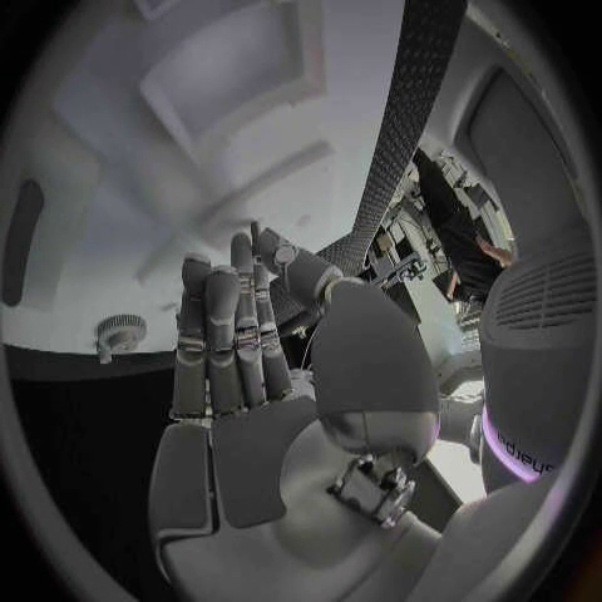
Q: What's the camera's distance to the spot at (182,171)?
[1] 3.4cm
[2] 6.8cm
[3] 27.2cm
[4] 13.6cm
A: [2]
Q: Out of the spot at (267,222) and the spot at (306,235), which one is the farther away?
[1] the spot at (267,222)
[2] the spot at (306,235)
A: [2]
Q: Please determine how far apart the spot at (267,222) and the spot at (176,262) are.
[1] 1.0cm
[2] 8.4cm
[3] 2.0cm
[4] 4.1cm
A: [2]
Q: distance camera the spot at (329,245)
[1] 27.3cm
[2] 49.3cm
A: [1]
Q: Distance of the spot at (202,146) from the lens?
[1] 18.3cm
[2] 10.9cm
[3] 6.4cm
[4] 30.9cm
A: [3]
